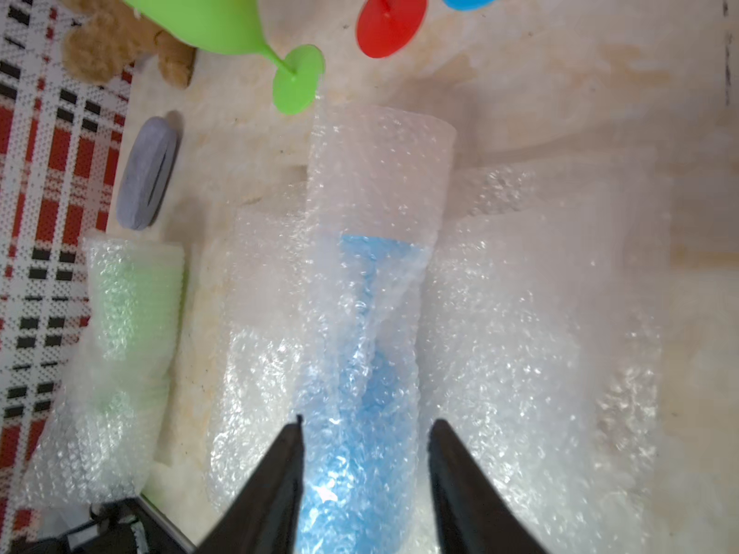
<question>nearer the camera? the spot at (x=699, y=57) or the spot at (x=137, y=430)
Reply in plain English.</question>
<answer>The nearer one is the spot at (x=699, y=57).</answer>
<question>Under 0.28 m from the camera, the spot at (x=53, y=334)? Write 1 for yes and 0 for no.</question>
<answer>0</answer>
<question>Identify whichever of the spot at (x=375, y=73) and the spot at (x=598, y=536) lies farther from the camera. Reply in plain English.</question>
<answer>I think the spot at (x=375, y=73).</answer>
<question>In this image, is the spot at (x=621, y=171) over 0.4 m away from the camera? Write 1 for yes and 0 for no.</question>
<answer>0</answer>
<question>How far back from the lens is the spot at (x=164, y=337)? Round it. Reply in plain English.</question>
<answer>About 0.39 m from the camera.</answer>
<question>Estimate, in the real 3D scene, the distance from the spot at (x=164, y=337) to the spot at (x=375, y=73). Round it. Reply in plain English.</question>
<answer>My estimate is 0.38 m.</answer>
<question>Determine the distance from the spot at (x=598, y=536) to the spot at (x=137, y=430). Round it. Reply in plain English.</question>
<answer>Just about 0.45 m.</answer>
